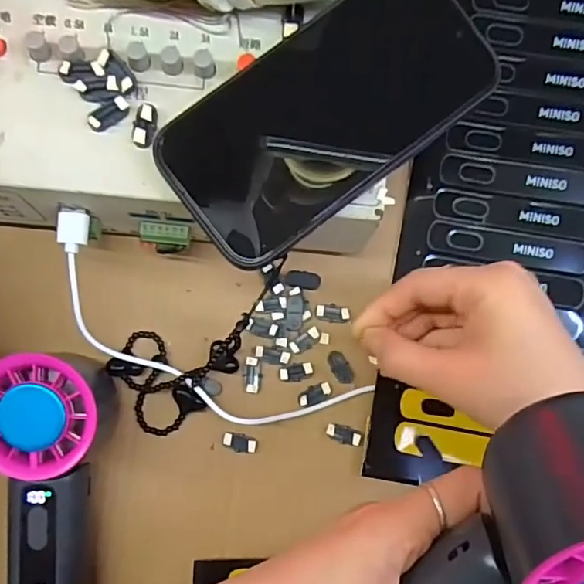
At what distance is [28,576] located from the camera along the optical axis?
0.799ft

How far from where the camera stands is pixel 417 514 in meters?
0.180

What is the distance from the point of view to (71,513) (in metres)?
0.254

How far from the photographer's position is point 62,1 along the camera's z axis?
0.275 m

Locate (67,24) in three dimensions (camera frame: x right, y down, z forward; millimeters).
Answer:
(-103, -120, 272)

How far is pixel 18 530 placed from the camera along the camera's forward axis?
0.807 ft

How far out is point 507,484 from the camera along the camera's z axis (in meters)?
0.163

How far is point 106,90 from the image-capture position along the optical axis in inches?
10.50

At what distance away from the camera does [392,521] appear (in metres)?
0.180

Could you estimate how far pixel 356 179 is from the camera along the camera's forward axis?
0.295 m
